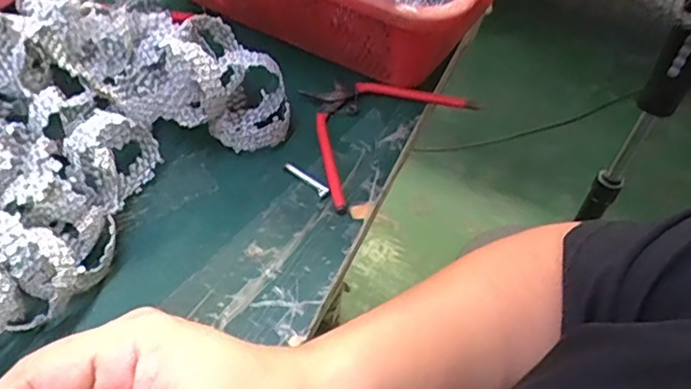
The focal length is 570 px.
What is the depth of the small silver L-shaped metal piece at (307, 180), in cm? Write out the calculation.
Edge pixels: (288, 162), (327, 196)
Actual size across the line of sight ≈ 3.9 cm
Size in pixels = √((327 − 288)² + (196 − 162)²) = 52 px
Depth = focal length × actual size ÷ size in pixels = 570 × 3.9 ÷ 52 = 42.8 cm
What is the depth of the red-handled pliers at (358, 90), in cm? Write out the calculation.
Edge pixels: (318, 107), (480, 107)
Actual size across the line of sight ≈ 13.3 cm
Size in pixels = 480 − 318 = 162 px
Depth = focal length × actual size ÷ size in pixels = 570 × 13.3 ÷ 162 = 46.8 cm
